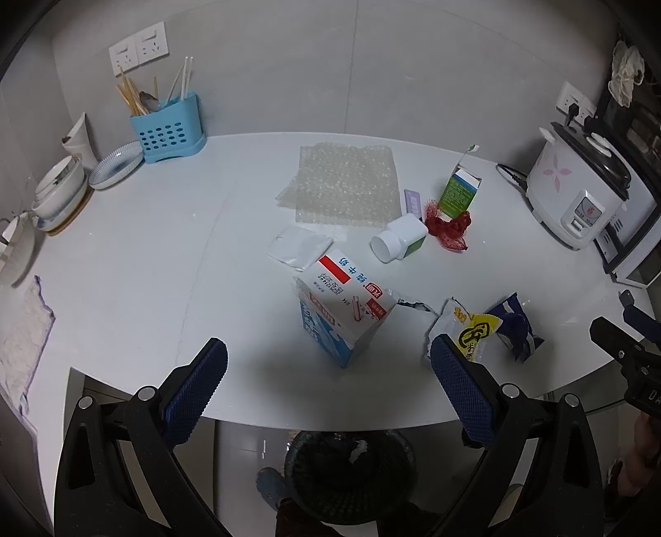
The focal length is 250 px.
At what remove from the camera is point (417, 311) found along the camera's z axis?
0.941 feet

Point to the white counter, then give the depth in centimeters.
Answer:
(144, 264), 30.2 centimeters

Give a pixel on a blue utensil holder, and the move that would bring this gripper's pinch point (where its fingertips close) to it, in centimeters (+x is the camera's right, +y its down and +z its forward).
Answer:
(167, 128), offset (-33.8, -33.4, 26.2)

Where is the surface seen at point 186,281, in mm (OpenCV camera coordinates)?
(-184, 15, 292)

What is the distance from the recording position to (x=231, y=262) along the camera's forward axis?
0.312 meters

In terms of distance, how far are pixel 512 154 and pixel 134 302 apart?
855 mm

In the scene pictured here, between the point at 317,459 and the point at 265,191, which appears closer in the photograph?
the point at 265,191

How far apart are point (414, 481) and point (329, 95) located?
33.59 inches

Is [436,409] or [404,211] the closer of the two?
[436,409]

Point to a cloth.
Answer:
[20, 343]

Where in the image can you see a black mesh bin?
(351, 475)

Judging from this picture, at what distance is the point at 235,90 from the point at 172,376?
1.892 feet

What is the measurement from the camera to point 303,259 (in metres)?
0.319

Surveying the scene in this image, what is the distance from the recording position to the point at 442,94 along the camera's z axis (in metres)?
0.410

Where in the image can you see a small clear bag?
[297,245]

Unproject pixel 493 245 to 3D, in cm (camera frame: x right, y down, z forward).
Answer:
(27.2, -4.1, 35.5)

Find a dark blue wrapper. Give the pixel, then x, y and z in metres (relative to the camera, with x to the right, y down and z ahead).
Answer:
(514,326), at (0.230, 0.069, 0.247)

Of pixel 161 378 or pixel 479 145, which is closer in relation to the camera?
pixel 161 378

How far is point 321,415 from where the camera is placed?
0.219m

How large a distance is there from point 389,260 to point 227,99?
0.493 m

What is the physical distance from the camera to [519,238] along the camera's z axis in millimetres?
373

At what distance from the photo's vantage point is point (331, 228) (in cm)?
34.9

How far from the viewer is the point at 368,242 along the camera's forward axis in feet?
1.116
